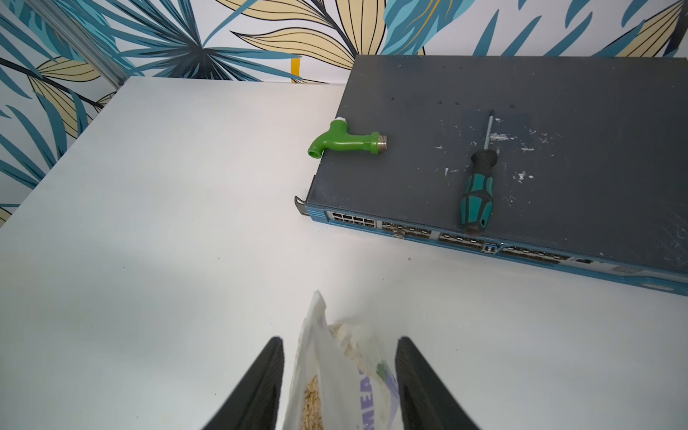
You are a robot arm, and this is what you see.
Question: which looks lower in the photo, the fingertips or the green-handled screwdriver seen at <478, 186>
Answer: The fingertips.

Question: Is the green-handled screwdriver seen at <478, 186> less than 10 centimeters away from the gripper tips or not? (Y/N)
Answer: N.

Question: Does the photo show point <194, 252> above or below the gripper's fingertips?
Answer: Above.

